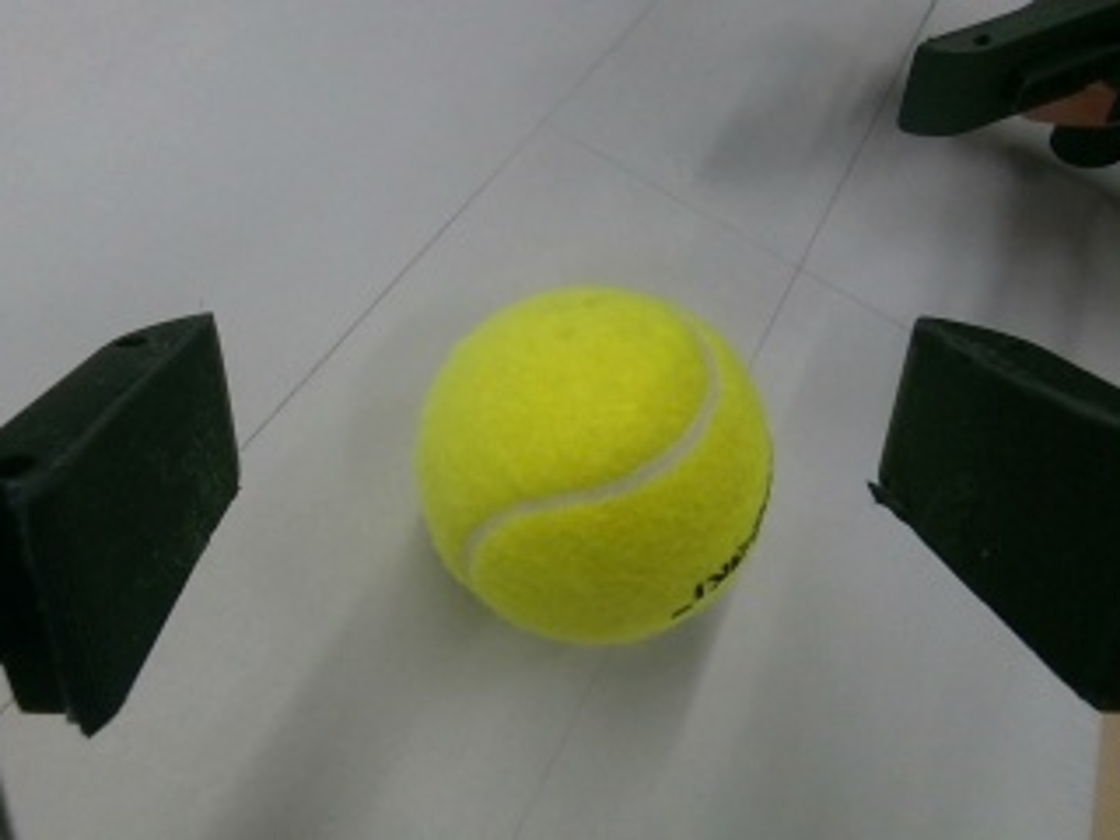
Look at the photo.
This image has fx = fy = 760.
I'd like the distance from the camera to the tennis ball @ (596, 453). (Unit: millimeters) Reply in plain English.

About 117 mm.

open gripper how much for the tennis ball @ (596, 453) in millimeters? Reply in plain English.

Something like 61 mm.

